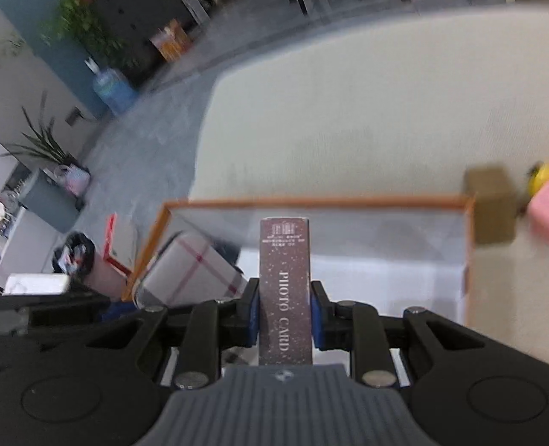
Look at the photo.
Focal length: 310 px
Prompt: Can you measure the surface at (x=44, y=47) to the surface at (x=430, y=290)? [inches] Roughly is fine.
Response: 123in

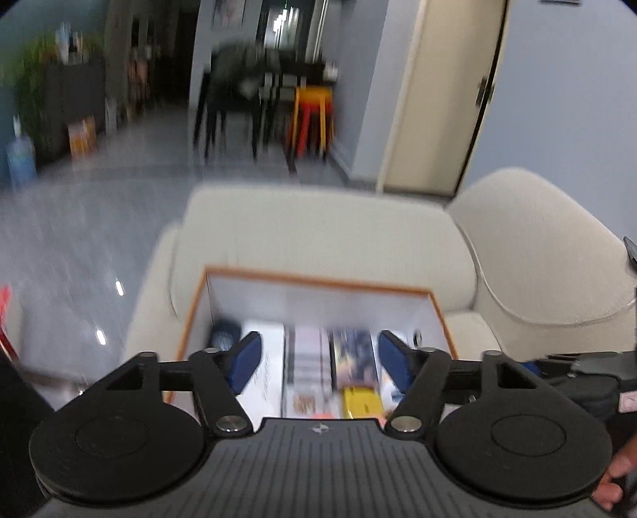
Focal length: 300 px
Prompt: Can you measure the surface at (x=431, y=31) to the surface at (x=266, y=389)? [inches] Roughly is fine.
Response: 81in

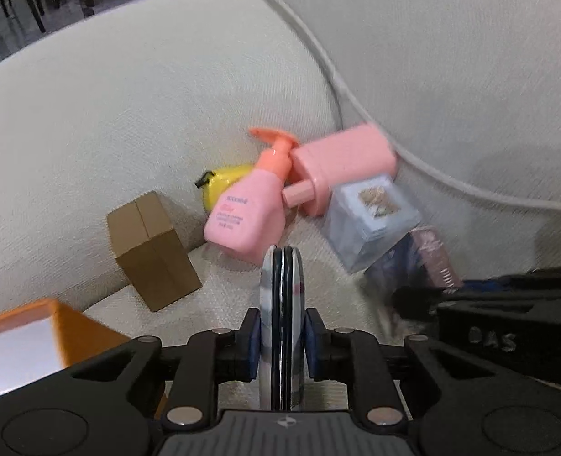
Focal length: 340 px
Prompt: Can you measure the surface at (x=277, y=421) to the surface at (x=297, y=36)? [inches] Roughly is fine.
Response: 13in

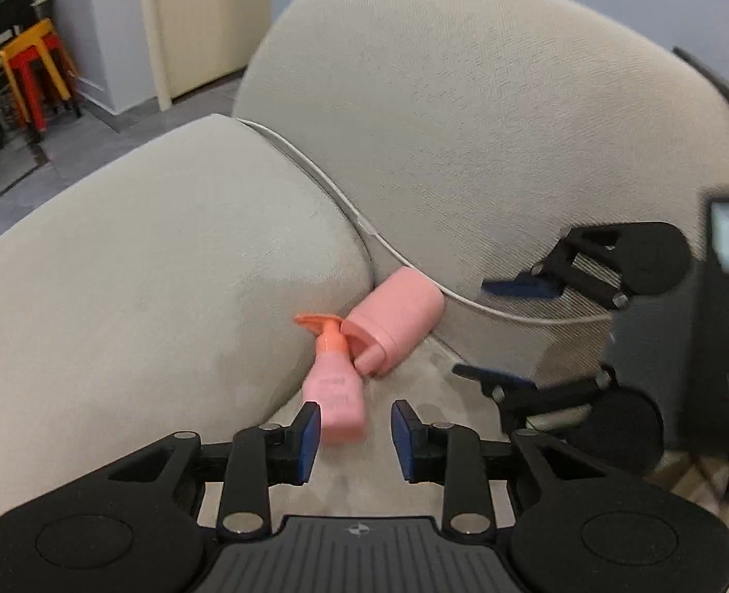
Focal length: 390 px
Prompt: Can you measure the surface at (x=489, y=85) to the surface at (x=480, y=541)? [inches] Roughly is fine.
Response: 10in

